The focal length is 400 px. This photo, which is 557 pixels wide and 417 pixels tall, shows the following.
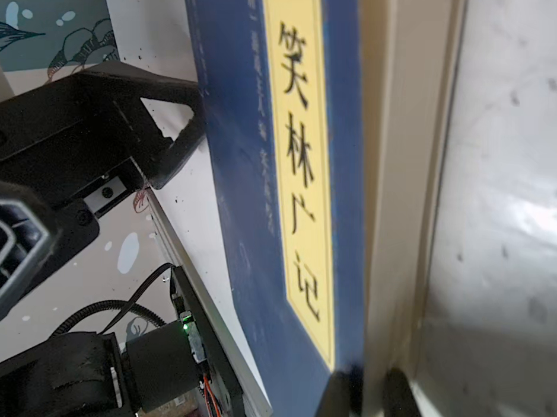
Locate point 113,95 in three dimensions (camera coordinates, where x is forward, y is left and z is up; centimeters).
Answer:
(21.1, 7.7, 5.3)

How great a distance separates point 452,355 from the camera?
8.4 centimetres

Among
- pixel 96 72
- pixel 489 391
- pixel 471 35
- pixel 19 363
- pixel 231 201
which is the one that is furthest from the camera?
pixel 19 363

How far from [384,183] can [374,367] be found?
0.040 metres

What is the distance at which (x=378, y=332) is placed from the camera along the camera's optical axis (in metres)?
0.082

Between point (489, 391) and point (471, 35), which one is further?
point (489, 391)

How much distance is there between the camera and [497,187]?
0.194 feet

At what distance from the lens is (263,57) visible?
0.097m

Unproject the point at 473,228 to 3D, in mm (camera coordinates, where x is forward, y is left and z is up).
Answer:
(67, -35, -4)

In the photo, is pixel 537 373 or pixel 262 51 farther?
pixel 262 51

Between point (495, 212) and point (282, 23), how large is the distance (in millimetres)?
55

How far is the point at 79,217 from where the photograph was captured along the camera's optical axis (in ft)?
0.706

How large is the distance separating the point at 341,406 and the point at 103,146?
0.599 ft

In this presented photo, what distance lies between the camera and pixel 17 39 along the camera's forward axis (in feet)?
1.846

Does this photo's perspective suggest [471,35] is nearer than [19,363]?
Yes

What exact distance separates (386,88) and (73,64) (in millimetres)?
626

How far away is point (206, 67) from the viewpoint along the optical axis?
154mm

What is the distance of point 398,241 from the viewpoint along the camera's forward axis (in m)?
0.074

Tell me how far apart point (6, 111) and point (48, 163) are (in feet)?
0.082

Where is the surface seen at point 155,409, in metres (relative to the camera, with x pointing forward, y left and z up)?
(0.405, 0.100, -0.163)

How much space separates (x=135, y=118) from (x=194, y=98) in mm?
43

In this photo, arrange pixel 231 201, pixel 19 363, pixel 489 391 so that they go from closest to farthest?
1. pixel 489 391
2. pixel 231 201
3. pixel 19 363

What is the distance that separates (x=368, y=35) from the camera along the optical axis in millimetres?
56
